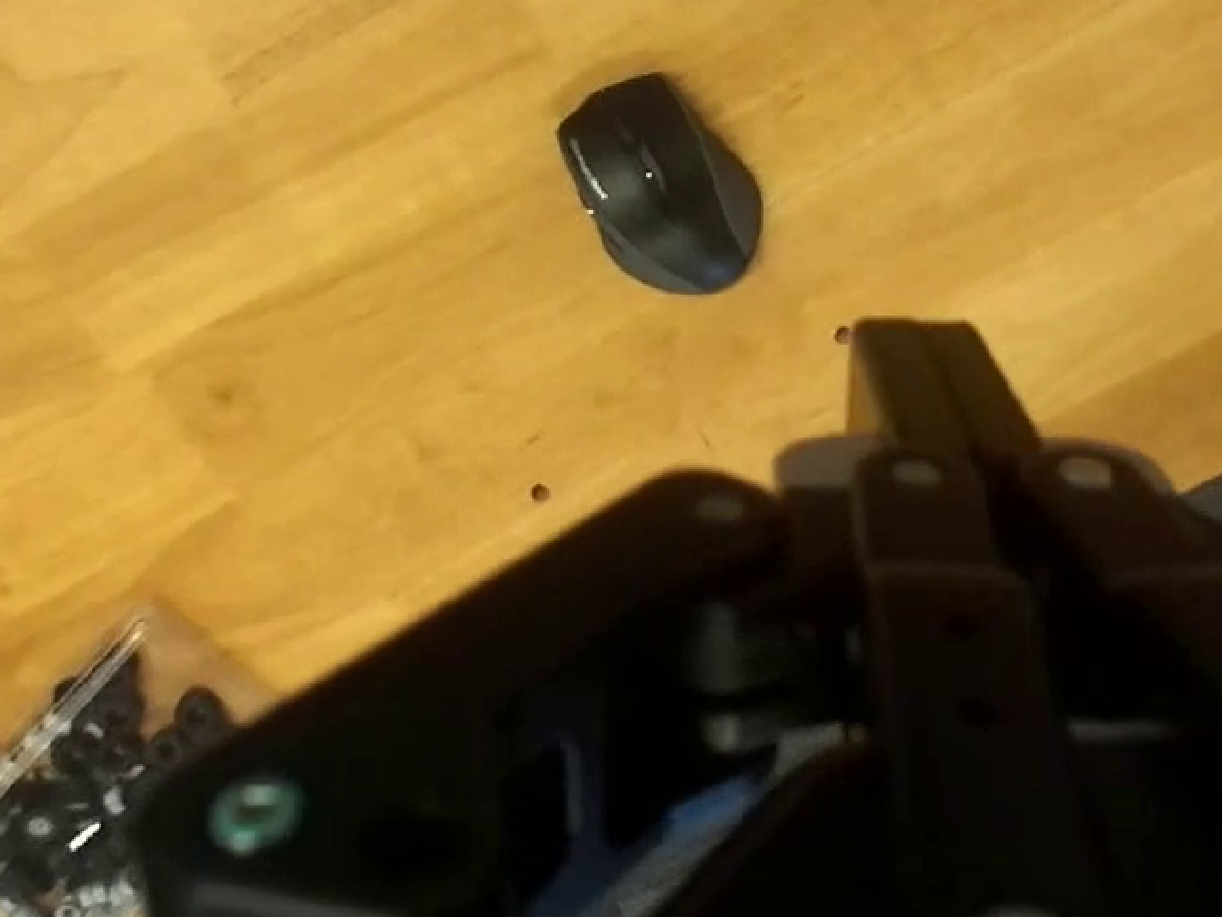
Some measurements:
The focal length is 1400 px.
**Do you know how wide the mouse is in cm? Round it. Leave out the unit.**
7

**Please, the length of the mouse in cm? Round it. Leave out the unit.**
10

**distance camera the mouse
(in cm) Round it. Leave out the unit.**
59

